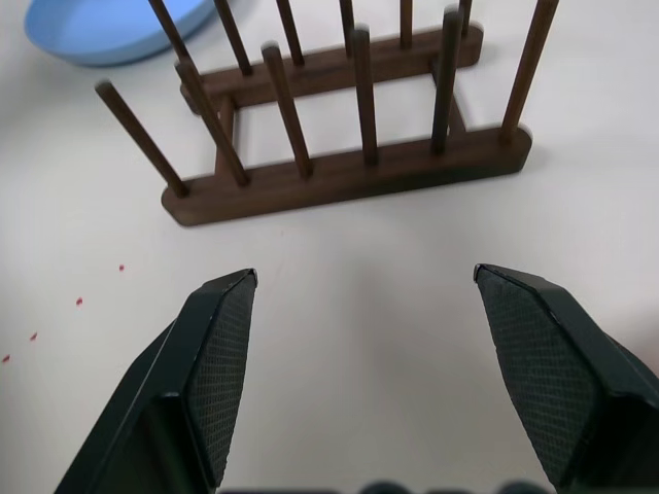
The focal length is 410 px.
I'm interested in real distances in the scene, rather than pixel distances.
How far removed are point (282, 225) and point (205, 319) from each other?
0.172 m

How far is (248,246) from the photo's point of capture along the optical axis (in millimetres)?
239

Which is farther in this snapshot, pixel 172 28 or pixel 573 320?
pixel 172 28

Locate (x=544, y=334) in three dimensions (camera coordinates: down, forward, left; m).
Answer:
(0.016, 0.073, -0.040)

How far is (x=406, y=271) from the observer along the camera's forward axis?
211 mm

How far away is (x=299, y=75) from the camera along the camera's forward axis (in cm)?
27.8

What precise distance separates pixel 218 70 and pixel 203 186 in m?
0.105

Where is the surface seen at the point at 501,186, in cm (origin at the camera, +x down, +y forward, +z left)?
(-3.4, 22.8, -10.0)

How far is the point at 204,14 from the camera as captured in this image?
330 mm

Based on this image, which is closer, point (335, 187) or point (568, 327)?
point (568, 327)

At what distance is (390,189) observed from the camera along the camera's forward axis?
23.3cm

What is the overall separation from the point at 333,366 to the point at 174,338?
13.3 cm

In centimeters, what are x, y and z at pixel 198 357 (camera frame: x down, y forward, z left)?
(1.8, 6.4, 2.0)

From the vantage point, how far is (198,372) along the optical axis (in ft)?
0.208

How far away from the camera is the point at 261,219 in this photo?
0.809 feet

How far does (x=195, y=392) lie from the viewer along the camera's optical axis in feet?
0.202

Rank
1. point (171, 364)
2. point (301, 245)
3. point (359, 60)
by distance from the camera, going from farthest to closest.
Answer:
point (301, 245)
point (359, 60)
point (171, 364)

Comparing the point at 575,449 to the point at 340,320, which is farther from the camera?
the point at 340,320

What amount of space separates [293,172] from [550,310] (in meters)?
0.182

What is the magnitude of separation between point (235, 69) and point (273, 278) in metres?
0.161

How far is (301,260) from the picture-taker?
22.7 cm

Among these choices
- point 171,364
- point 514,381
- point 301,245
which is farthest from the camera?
point 301,245

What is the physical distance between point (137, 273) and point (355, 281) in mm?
130
